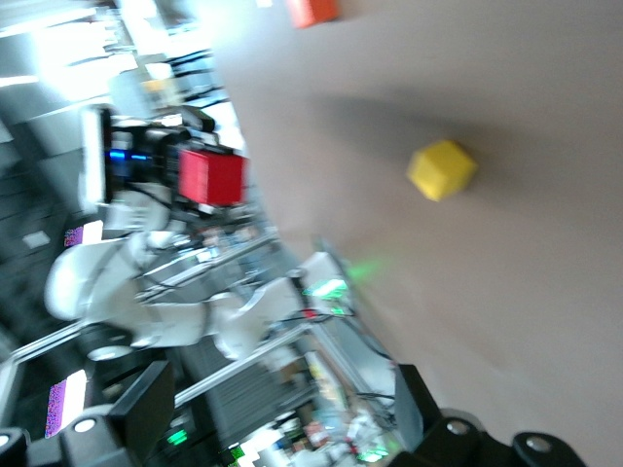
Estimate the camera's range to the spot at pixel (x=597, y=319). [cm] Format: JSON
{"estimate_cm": 39.3}
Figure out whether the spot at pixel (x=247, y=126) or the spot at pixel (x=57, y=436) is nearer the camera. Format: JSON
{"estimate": "spot at pixel (x=57, y=436)"}
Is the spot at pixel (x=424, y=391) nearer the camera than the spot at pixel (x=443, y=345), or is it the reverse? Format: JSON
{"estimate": "spot at pixel (x=424, y=391)"}
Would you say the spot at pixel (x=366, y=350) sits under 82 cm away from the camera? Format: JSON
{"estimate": false}
